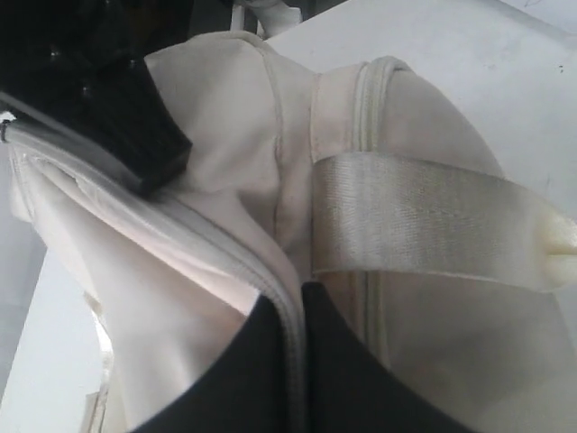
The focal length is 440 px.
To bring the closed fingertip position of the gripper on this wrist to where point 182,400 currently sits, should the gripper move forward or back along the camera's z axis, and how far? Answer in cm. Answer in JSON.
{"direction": "back", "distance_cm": 5.2}

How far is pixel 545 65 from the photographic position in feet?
1.024

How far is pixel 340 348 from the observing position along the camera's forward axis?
3.28 inches

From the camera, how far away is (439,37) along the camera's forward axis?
37.6 centimetres

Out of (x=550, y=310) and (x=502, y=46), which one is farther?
(x=502, y=46)

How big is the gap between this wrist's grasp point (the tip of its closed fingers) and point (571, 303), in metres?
0.186

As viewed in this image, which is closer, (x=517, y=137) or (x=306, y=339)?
(x=306, y=339)

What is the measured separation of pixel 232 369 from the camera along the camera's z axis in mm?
77

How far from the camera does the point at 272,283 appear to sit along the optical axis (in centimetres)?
10.6

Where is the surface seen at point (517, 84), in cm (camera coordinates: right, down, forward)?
(16.3, -8.0, 31.8)

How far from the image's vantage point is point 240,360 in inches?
3.14

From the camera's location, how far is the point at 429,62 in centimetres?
37.0

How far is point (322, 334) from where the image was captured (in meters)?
0.088

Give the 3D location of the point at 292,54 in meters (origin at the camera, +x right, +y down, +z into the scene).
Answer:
(0.006, -0.153, 0.479)

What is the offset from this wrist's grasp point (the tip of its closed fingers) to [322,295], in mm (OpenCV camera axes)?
(7, -8, -13)

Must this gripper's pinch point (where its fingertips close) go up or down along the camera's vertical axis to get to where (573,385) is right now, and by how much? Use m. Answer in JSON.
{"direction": "down", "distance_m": 0.059}

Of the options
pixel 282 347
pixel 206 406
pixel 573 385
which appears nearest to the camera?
pixel 206 406

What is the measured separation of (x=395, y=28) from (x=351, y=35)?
1.86 inches

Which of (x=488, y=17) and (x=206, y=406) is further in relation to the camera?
(x=488, y=17)

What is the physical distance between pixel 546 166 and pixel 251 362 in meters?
0.269

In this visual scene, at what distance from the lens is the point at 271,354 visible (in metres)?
0.082

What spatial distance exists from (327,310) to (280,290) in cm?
1.4

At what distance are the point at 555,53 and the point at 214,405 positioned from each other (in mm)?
342

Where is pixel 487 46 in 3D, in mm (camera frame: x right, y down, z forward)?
(155, -116, 346)

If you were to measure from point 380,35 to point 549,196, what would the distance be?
22.0 cm

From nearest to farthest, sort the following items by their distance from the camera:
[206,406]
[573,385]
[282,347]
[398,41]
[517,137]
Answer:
[206,406] < [282,347] < [573,385] < [517,137] < [398,41]

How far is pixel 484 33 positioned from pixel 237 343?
0.350 metres
